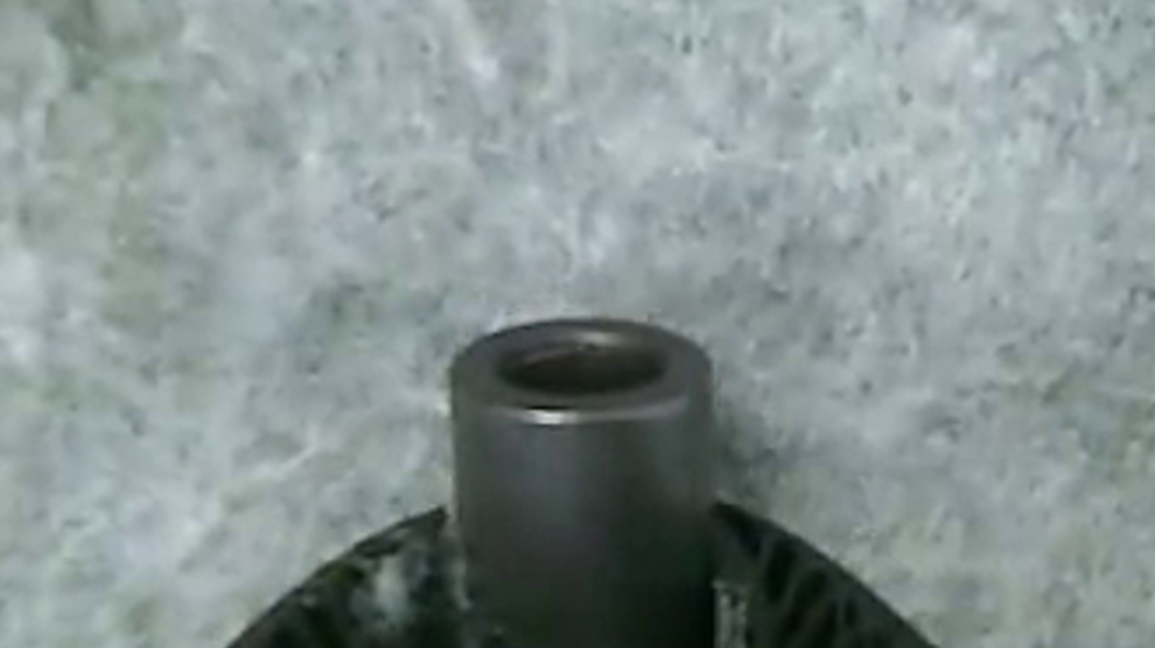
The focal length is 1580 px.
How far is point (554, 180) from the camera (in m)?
0.122
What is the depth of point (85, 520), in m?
0.117
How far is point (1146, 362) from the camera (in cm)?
13.3
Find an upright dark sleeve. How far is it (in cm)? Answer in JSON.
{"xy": [582, 579], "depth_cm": 10.9}
